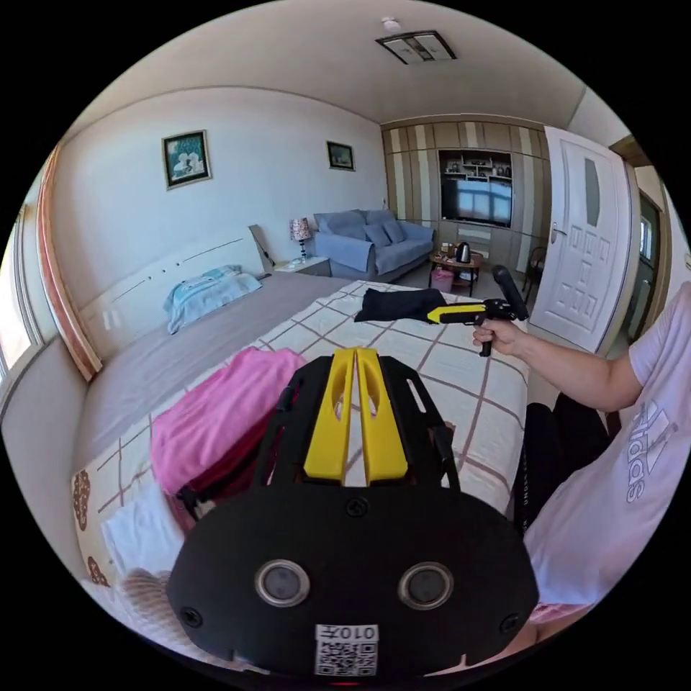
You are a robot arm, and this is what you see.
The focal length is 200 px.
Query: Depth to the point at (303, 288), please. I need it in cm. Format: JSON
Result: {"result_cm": 112.1}
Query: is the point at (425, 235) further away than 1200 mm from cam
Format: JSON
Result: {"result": true}
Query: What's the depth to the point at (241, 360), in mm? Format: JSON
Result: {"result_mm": 392}
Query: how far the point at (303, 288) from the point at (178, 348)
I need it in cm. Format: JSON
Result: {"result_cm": 74.6}
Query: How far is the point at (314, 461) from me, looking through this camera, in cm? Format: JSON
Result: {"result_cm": 6.4}
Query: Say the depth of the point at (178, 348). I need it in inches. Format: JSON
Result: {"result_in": 30.3}
